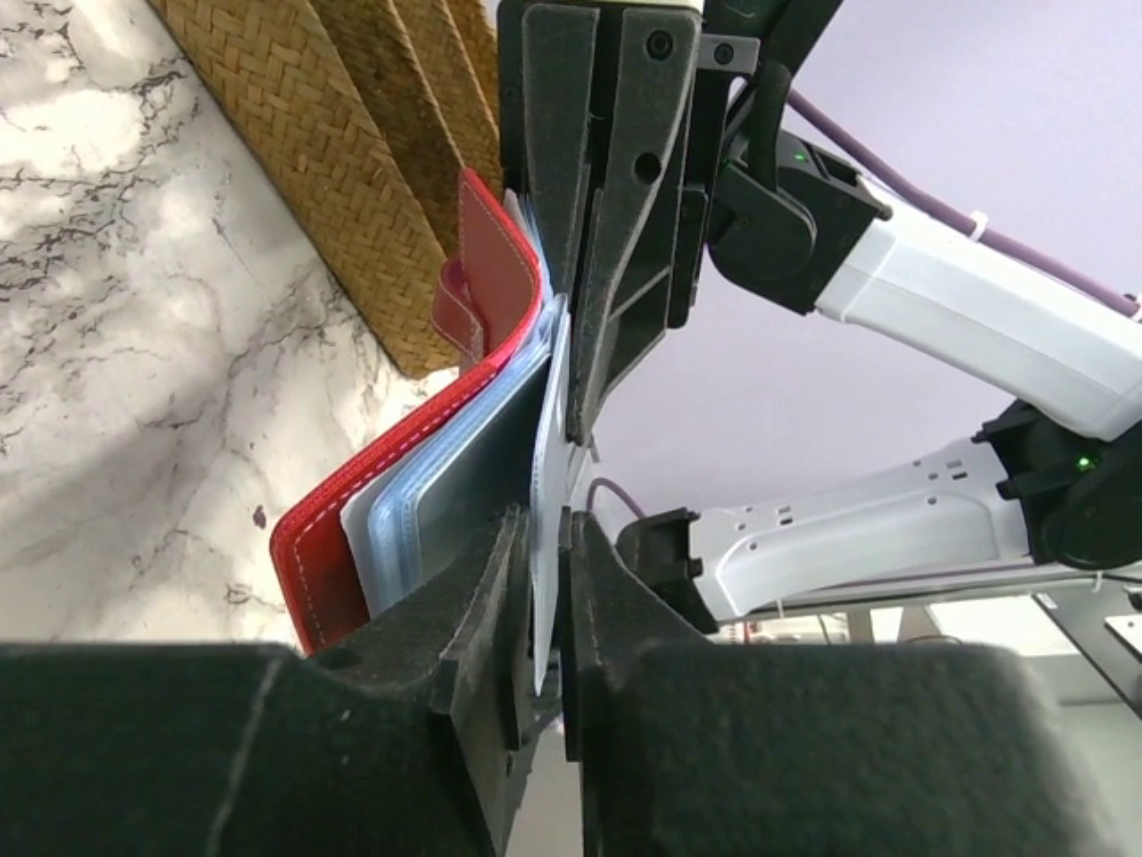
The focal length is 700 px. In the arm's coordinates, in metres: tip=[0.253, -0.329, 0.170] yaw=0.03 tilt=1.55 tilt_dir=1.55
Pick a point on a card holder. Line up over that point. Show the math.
Card holder: pixel (327, 597)
Where the gripper would land: (12, 618)
Gap right in the picture ≈ -0.025 m (as if seen from straight overhead; perspective puts the point's pixel right of the landing spot)
Gap up in the picture ≈ -0.022 m (as if seen from straight overhead; perspective puts the point's pixel above the landing spot)
Picture right, in the arm's axes = (cos(yaw), sin(yaw)) = (cos(0.03), sin(0.03)) = (1.000, 0.030)
Picture up, in the arm's axes = (-sin(yaw), cos(yaw)) = (-0.030, 1.000)
Move = gap right × picture right + gap up × picture up = -0.025 × (1.000, 0.030) + (-0.022) × (-0.030, 1.000) = (-0.024, -0.023) m
Target = tip + move = (0.253, -0.329) + (-0.024, -0.023) = (0.229, -0.352) m
Distance to move = √((-0.024)² + (-0.023)²) = 0.033 m
Already lined up (within 0.02 m)? 0.033 ≥ 0.02, so no
